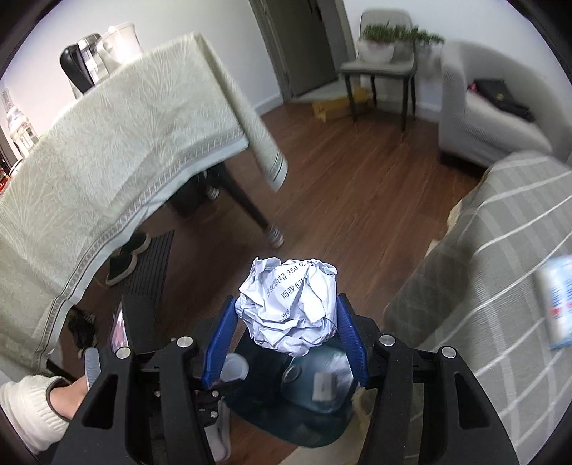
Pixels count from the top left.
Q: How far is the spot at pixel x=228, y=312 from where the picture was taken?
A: From the lens, the spot at pixel x=228, y=312 is about 9.8 cm away.
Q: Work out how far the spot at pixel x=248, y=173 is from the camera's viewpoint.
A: The distance between the camera and the spot at pixel x=248, y=173 comes out to 119.3 cm.
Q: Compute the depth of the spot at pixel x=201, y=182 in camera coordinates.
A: The camera is separated from the spot at pixel x=201, y=182 by 102.3 cm.
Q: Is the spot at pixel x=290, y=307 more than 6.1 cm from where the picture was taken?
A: yep
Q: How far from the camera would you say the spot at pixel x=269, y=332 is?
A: In this image, the depth of the spot at pixel x=269, y=332 is roughly 10.0 cm.
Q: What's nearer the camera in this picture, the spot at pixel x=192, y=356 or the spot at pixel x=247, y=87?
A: Comparing how far the spot at pixel x=192, y=356 and the spot at pixel x=247, y=87 are from the camera, the nearer is the spot at pixel x=192, y=356.
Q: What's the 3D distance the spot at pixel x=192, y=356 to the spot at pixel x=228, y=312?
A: The distance separating the spot at pixel x=192, y=356 and the spot at pixel x=228, y=312 is roughly 3.4 cm.
